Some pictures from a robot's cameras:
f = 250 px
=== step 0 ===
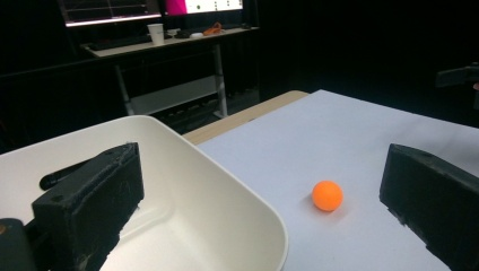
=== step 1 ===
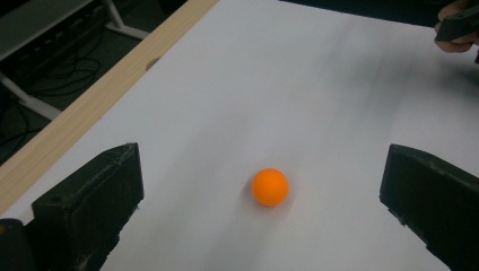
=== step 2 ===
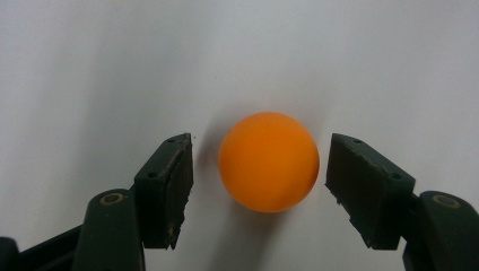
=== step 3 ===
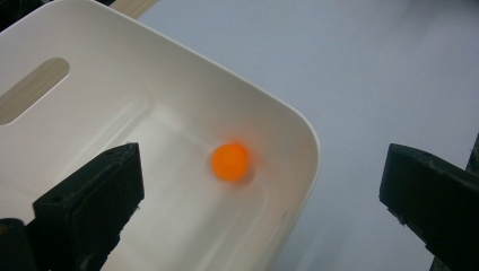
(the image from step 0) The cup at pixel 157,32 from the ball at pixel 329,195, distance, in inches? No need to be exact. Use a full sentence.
The segment joining the cup at pixel 157,32 and the ball at pixel 329,195 has a length of 51 inches.
